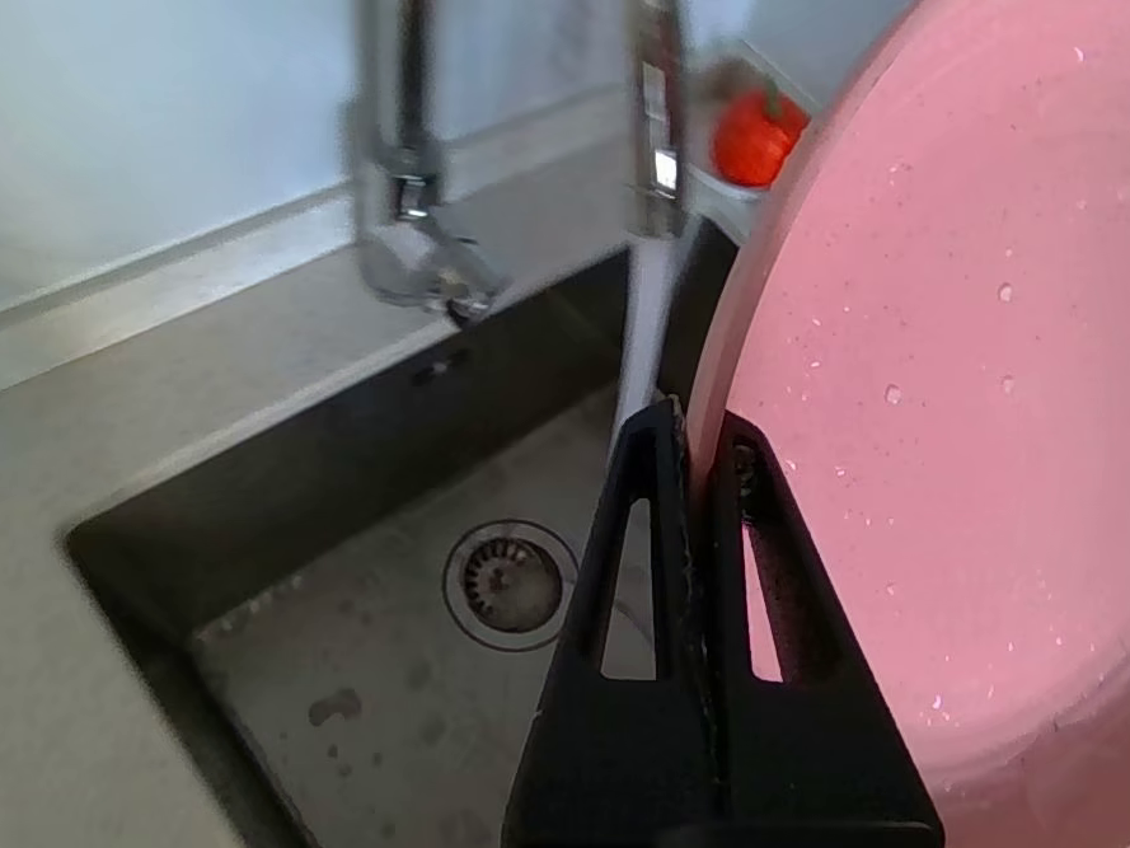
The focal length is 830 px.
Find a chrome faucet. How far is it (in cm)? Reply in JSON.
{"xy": [426, 265], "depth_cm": 48.5}
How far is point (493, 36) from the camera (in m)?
0.547
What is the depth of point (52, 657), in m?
0.414
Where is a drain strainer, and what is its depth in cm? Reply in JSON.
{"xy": [511, 563], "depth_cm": 71.9}
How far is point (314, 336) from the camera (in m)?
0.537
